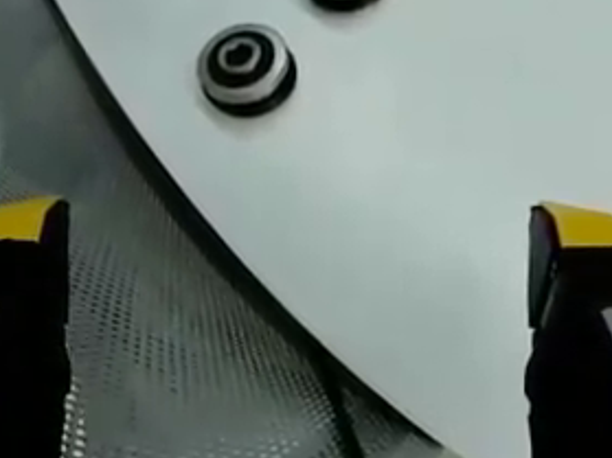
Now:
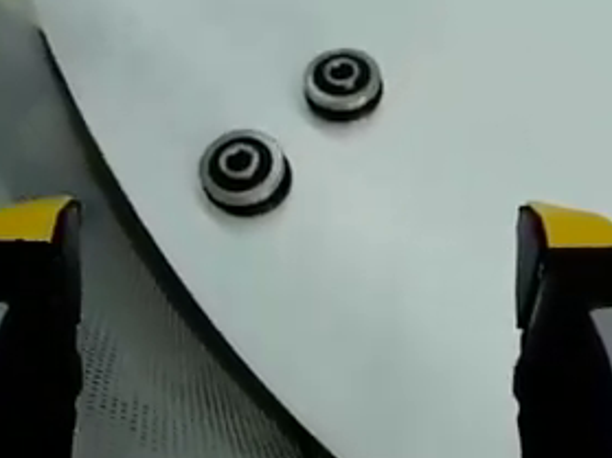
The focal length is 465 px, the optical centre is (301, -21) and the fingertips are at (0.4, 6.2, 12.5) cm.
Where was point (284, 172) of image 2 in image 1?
[287, 64]
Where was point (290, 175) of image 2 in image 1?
[294, 67]
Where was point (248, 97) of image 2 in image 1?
out of view
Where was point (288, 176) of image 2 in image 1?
[292, 69]
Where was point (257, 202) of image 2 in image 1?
[260, 99]
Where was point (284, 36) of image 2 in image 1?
out of view
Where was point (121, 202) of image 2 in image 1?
[119, 117]
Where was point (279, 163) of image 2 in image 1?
[282, 55]
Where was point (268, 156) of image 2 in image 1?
[270, 49]
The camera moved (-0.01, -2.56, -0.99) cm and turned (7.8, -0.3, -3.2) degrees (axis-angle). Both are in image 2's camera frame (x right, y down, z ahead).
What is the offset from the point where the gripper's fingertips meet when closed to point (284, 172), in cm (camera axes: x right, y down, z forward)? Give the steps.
Same point in image 1: (287, 64)
Lens distortion: too large to triangulate
Depth ≈ 20.7 cm
Right of the camera ≈ -0.8 cm
Down from the camera ≈ 9.1 cm
Offset = (right, down, depth) − fingertips = (-0.8, 9.1, 20.7) − (0.4, 6.2, 12.5) = (-1.2, 2.9, 8.2) cm
Between the fingers? no
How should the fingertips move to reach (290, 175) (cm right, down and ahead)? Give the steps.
Same point in image 1: (294, 67)
Lens distortion: too large to triangulate
Depth ≈ 21.6 cm
Right of the camera ≈ -0.5 cm
Down from the camera ≈ 9.7 cm
Offset = (right, down, depth) − fingertips = (-0.5, 9.7, 21.6) − (0.4, 6.2, 12.5) = (-0.9, 3.5, 9.1) cm
Between the fingers? no
